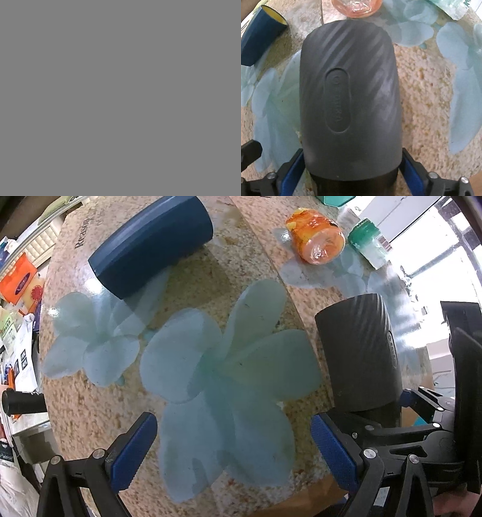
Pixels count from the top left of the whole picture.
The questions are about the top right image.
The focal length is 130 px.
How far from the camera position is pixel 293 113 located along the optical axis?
0.15 metres

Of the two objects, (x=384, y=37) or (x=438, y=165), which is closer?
(x=384, y=37)

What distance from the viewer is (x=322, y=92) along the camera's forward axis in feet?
0.20

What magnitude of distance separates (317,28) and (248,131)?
0.789 ft

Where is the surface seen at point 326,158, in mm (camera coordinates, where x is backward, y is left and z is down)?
(-58, 18, 32)

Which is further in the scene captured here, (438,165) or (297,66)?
(297,66)

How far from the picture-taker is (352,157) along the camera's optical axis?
0.06 metres

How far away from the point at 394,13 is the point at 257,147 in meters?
0.23

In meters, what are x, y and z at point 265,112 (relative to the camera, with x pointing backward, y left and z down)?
(-0.159, 0.157, 0.018)

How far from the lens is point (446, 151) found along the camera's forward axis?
0.11 m

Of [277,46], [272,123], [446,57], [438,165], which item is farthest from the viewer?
[277,46]

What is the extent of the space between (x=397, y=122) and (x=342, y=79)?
0.129 ft

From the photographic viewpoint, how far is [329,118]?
6.0cm

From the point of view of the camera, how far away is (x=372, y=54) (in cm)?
6.6

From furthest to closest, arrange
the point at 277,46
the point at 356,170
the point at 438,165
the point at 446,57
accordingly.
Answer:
the point at 277,46 → the point at 446,57 → the point at 438,165 → the point at 356,170

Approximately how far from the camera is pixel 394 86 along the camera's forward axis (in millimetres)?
71

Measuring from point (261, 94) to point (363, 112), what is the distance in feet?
0.68

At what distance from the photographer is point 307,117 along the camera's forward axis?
6.5 centimetres

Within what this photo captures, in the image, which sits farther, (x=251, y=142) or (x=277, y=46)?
(x=277, y=46)

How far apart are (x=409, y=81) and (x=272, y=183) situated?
0.506 feet

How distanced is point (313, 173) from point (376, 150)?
42mm

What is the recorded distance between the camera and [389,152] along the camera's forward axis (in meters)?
0.06

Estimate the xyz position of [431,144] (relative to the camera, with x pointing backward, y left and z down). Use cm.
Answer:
(-11.5, -7.9, 4.7)
